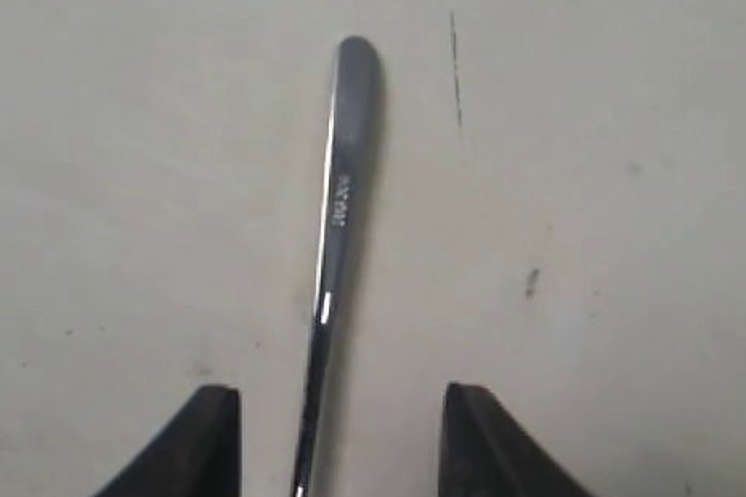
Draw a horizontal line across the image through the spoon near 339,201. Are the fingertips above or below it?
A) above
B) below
B
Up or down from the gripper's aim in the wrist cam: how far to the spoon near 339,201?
12 mm up
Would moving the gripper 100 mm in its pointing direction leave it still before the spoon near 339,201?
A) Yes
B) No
B
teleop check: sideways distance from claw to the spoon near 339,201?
1 mm left
